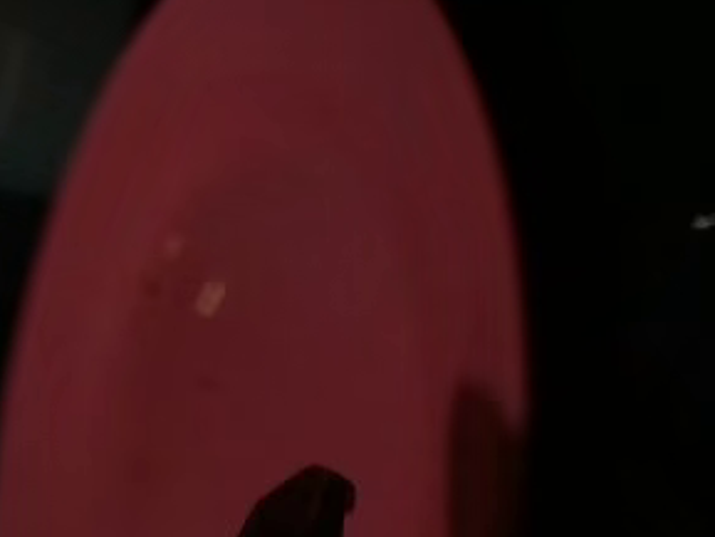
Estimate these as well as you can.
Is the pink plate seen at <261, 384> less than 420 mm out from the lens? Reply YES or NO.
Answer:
YES.
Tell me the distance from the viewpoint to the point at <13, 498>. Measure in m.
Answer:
0.268 m.
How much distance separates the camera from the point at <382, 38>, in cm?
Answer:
16.1 cm.
